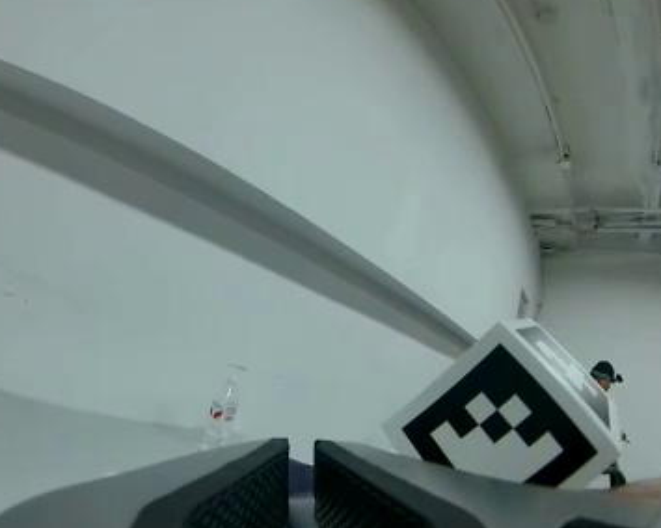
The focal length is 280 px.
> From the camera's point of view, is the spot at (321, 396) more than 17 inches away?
yes
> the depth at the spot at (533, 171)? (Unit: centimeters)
approx. 227 centimeters
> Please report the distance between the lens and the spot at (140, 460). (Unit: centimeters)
approx. 45 centimeters
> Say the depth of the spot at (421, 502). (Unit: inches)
approx. 2 inches
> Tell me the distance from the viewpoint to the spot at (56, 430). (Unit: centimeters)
approx. 39 centimeters
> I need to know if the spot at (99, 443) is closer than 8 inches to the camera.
no
